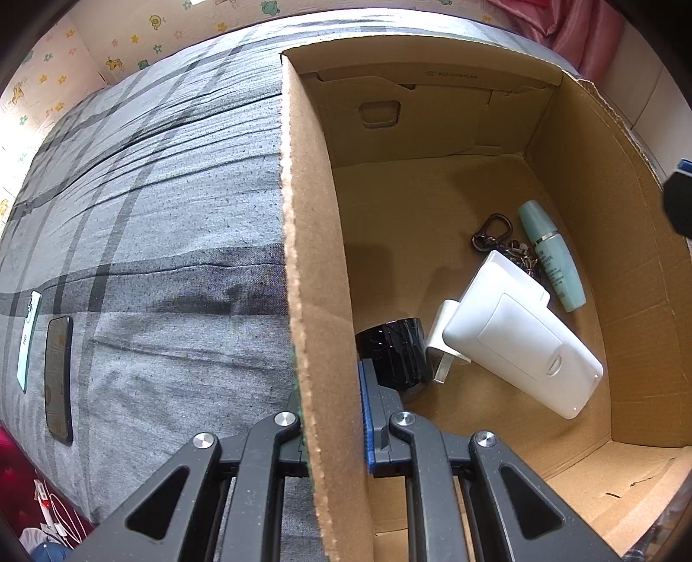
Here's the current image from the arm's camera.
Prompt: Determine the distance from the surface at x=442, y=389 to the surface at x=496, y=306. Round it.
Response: About 7 centimeters

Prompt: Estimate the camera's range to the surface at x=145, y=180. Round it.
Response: About 24 centimeters

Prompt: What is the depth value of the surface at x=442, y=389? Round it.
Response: About 15 centimeters

